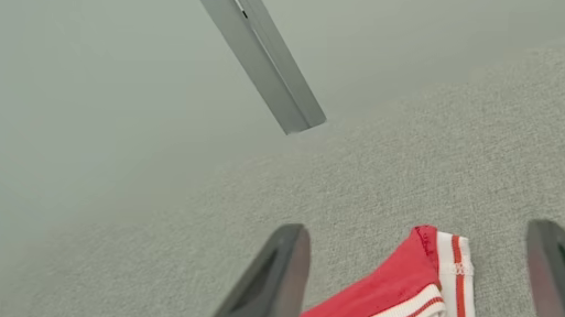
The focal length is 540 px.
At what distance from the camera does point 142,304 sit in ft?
1.23

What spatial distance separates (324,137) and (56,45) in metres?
0.57

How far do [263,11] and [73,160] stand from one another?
0.44 metres

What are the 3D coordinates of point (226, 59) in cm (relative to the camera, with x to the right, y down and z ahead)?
(-7.6, -14.1, 83.0)

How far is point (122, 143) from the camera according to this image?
95.2cm

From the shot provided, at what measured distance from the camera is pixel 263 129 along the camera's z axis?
2.878 feet

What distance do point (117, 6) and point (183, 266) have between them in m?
0.55

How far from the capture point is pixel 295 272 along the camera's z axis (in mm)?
98

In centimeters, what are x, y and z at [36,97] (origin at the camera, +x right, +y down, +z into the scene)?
(-37.3, -9.2, 94.1)

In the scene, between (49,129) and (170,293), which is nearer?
(170,293)

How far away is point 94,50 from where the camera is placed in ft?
2.86

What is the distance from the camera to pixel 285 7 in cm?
76.4

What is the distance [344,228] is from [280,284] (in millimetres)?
235

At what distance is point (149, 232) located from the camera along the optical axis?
46.9 cm

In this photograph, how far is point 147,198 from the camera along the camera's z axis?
1.814 ft

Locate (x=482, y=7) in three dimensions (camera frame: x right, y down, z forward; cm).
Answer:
(26.2, -20.0, 68.9)

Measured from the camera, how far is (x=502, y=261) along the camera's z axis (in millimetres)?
235

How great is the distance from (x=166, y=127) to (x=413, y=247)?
715 millimetres

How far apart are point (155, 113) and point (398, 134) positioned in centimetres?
58.7
